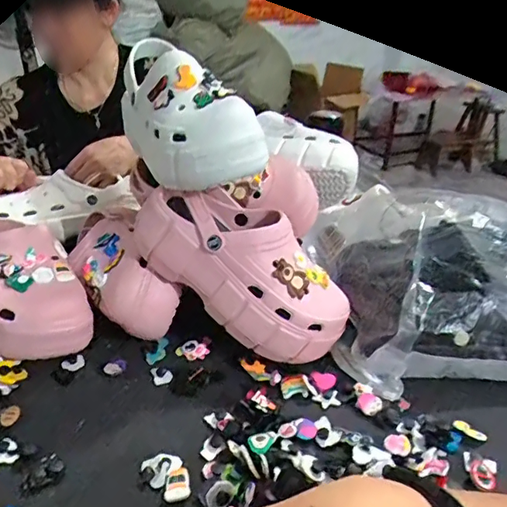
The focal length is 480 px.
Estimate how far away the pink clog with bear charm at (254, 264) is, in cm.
52.6
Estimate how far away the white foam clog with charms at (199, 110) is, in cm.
53.9
